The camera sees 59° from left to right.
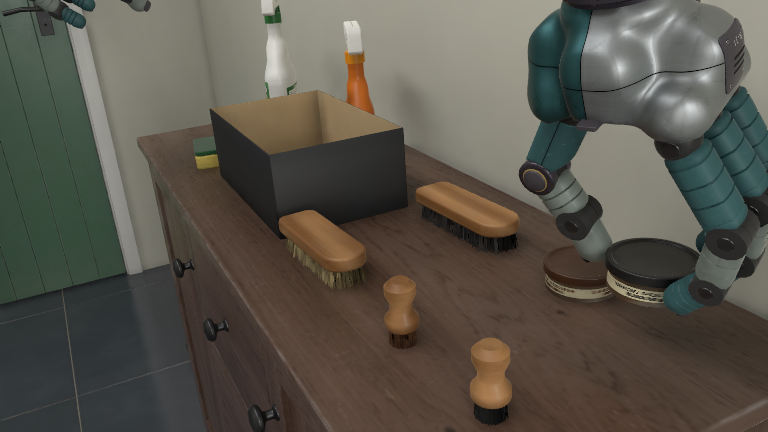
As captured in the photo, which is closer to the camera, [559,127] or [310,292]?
[559,127]

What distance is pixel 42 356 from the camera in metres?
2.17

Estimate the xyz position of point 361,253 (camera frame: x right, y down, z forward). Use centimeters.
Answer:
(-2.5, 4.1, 74.6)

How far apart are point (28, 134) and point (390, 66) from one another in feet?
5.53

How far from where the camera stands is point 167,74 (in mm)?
2505

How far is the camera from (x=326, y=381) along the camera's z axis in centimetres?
60.0

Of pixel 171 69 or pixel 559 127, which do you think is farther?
pixel 171 69

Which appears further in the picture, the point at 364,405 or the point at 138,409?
the point at 138,409

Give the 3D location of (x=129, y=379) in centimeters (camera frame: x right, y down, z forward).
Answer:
(-76.0, 48.8, 202.7)

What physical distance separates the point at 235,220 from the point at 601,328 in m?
0.53

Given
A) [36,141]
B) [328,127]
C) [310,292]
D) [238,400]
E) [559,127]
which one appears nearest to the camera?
[559,127]

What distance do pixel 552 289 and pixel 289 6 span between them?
116.3cm

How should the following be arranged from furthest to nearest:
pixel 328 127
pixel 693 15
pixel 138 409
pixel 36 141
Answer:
pixel 36 141
pixel 138 409
pixel 328 127
pixel 693 15

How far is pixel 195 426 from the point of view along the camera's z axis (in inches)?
71.22

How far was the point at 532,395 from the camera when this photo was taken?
22.19 inches

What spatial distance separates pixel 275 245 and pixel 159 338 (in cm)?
152.4

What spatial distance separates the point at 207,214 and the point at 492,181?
42.3cm

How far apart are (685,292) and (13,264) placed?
251.7 centimetres

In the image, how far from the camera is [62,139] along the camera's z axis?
241.7 centimetres

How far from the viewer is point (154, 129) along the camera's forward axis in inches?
100.29

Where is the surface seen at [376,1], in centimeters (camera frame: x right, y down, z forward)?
(-1.3, -38.5, 121.8)

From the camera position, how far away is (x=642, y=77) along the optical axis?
1.453ft

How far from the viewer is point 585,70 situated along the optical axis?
1.464ft
